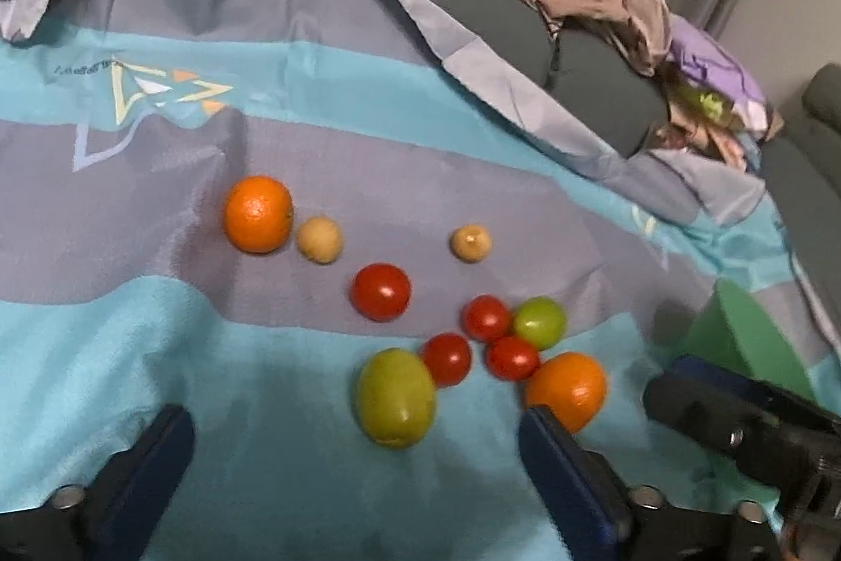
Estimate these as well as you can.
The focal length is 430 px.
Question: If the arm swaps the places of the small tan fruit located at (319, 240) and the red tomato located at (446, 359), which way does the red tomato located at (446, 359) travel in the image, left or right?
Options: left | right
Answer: left

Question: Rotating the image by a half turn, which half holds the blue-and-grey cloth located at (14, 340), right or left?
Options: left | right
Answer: right

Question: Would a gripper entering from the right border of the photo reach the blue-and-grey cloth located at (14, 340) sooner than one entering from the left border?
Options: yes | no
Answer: no

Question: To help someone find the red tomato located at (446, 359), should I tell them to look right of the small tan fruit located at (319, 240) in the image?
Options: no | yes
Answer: yes

